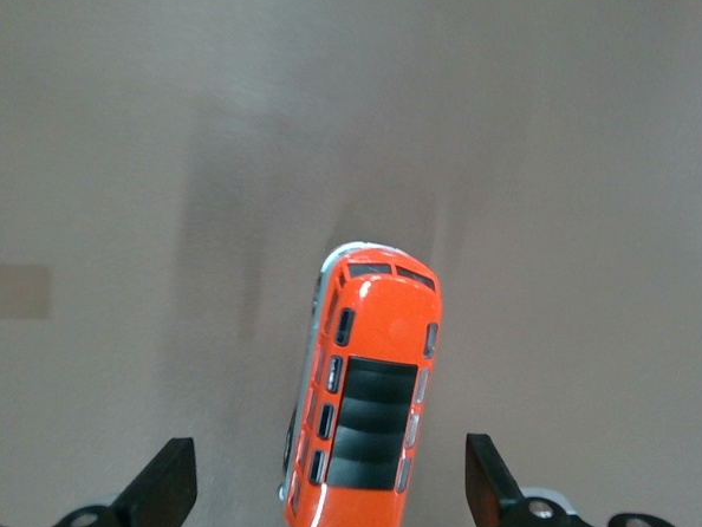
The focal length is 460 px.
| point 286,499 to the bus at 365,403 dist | 5.5 centimeters |
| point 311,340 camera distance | 19.5 centimeters |
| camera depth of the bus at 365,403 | 16.8 centimeters |
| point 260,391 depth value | 21.2 centimeters |
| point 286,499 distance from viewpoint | 18.2 centimeters |
